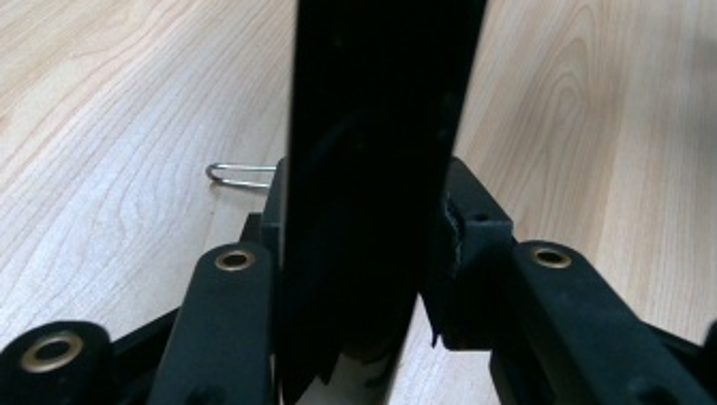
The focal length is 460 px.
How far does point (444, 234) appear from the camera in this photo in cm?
8.5

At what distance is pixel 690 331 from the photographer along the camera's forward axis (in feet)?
0.729

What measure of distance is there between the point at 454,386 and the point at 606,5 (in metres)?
0.296

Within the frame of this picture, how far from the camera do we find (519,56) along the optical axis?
0.289 m

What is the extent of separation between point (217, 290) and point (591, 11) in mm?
350

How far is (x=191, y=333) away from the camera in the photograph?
0.199ft

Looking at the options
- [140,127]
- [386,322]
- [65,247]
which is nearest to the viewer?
[386,322]

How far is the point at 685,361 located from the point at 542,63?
0.838 ft

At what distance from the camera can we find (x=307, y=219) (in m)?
0.067

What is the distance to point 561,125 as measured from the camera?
269 mm

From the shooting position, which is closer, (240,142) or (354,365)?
(354,365)

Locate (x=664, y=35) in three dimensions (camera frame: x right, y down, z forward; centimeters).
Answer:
(21.5, -11.8, 33.5)

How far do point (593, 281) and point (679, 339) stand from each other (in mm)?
15

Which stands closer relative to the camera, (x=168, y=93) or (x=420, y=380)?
(x=420, y=380)

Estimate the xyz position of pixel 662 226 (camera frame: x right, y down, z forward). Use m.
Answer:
(0.158, 0.012, 0.249)

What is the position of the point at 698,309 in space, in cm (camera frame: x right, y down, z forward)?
(16.2, 5.1, 22.9)

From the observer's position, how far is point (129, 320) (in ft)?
0.557

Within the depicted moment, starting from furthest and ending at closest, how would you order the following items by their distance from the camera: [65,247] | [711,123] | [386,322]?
1. [711,123]
2. [65,247]
3. [386,322]

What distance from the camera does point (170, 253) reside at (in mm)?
185

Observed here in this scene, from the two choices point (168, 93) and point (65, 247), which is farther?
point (168, 93)

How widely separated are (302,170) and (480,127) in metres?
0.207

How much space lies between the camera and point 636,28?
13.04 inches

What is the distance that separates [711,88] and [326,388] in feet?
1.152
